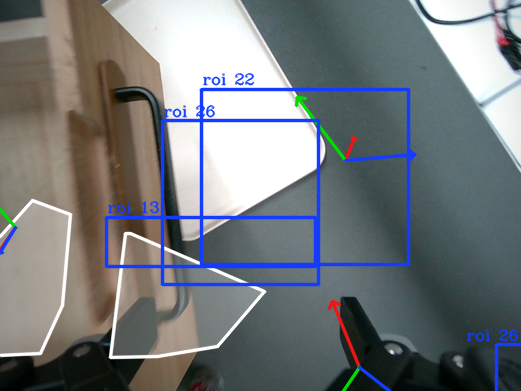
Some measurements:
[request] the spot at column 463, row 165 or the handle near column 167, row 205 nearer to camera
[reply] The handle near column 167, row 205.
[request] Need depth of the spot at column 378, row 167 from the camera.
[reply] ~46.5 cm.
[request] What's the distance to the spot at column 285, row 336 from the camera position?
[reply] ~48.7 cm.
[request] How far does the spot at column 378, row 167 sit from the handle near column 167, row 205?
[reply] ~35.6 cm.
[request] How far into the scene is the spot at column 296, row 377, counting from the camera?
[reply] ~48.7 cm.
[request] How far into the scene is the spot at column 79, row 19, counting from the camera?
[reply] ~16.3 cm.
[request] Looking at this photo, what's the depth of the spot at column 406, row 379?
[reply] ~8.5 cm.
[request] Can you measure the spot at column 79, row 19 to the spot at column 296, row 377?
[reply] ~51.9 cm.
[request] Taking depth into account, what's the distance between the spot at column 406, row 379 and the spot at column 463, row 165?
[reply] ~45.6 cm.
